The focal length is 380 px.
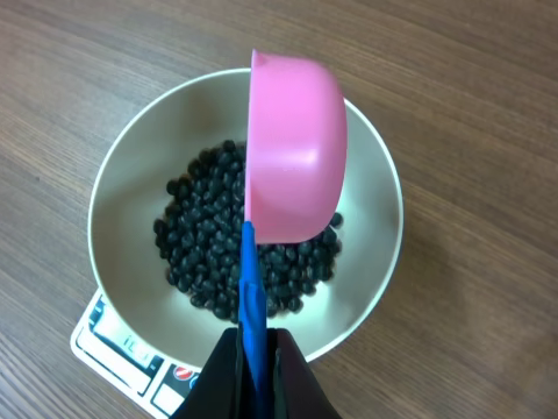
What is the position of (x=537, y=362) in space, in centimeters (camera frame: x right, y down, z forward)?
(17.3, 10.2, 26.0)

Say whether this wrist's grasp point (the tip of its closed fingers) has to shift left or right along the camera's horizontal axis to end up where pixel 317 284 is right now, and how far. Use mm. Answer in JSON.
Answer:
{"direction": "right", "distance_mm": 30}

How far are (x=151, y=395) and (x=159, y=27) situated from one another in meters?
0.33

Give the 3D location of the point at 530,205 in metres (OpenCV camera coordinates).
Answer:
(0.186, -0.003, 0.287)

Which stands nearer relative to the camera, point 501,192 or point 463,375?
point 463,375

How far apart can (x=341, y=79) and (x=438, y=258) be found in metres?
0.17

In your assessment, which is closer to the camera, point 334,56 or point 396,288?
point 396,288

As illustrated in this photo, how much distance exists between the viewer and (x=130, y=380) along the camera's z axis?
0.26 meters

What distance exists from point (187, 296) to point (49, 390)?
149 millimetres

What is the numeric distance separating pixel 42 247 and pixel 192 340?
0.626 ft

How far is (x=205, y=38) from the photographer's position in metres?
0.35

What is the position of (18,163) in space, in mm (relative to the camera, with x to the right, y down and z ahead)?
(-242, -43, 335)

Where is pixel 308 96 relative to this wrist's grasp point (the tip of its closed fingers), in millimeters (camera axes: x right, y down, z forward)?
(15, -71, 28)

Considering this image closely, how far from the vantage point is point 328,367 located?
0.27 meters

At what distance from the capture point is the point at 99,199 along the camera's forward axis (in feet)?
0.68

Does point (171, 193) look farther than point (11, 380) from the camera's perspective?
No

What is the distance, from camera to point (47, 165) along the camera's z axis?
0.33 metres

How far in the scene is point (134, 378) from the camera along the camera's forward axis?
0.26 metres

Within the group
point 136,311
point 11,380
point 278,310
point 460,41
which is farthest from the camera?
point 460,41

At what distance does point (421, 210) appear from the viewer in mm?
293

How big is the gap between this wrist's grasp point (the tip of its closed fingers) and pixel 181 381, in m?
0.19

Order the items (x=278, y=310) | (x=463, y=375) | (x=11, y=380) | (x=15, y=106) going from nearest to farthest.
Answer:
(x=278, y=310)
(x=463, y=375)
(x=11, y=380)
(x=15, y=106)

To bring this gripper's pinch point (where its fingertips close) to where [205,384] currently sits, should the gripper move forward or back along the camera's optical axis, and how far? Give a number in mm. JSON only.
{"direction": "back", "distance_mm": 30}

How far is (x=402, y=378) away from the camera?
0.26 metres

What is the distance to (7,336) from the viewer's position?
0.29 meters

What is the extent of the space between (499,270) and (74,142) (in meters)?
0.37

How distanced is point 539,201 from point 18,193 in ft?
1.42
